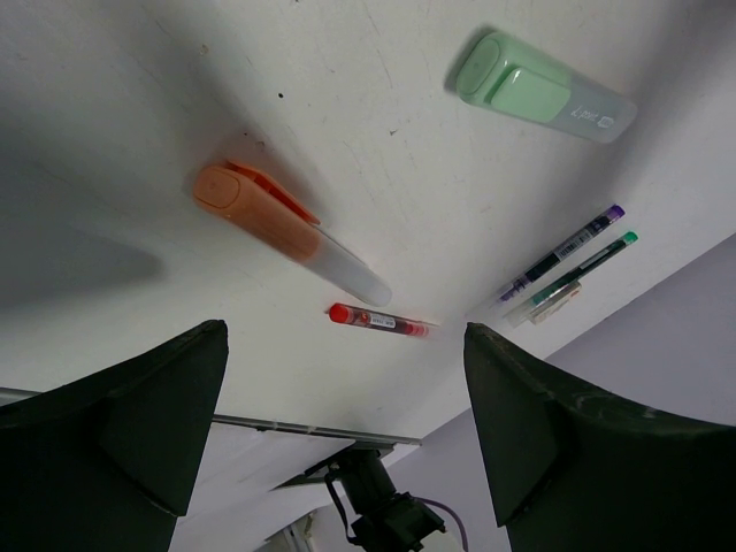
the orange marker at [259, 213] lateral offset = left 0.9 inches
